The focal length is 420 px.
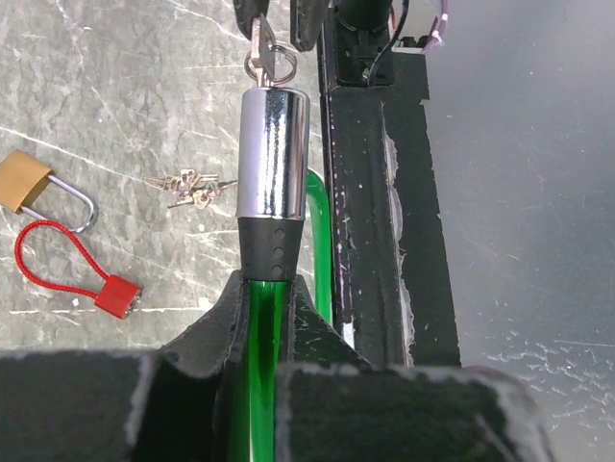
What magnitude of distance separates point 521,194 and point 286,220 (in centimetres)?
44.4

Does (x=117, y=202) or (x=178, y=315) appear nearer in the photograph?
(x=178, y=315)

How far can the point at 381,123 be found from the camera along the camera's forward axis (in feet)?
1.615

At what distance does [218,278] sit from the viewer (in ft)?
1.384

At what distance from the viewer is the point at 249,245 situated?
12.4 cm

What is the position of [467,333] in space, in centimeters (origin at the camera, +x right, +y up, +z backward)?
(16.4, -10.5, -43.1)

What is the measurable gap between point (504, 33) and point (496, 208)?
0.824 feet

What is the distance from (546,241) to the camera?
47.3 cm

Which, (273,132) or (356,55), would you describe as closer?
(273,132)

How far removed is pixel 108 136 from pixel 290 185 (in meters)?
0.406

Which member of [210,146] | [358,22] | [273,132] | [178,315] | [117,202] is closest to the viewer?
[273,132]

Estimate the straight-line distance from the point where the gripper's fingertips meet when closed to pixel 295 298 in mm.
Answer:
36

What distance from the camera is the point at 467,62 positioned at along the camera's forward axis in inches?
20.96

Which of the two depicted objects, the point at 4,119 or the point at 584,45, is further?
the point at 584,45

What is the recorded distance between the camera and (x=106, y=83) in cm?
47.2

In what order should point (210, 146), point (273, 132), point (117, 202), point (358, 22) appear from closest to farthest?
point (273, 132) < point (117, 202) < point (210, 146) < point (358, 22)

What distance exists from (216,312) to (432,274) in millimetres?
378

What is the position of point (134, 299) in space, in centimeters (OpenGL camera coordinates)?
(-16.8, -6.6, -39.3)

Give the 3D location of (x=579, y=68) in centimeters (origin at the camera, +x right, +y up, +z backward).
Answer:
(35.5, 21.1, -55.0)

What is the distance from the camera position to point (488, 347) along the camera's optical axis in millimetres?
430

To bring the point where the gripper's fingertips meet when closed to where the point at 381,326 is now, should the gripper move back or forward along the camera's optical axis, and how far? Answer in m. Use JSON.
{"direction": "forward", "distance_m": 0.276}

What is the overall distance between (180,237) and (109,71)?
0.223m

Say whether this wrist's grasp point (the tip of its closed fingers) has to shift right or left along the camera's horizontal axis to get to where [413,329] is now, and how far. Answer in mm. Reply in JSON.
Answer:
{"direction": "right", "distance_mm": 119}

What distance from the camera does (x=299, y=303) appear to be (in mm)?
110

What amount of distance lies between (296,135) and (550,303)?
0.434 meters

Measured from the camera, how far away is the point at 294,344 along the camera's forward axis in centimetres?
8.4

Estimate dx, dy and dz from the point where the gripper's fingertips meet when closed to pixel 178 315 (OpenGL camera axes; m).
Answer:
(-0.117, -0.065, -0.258)
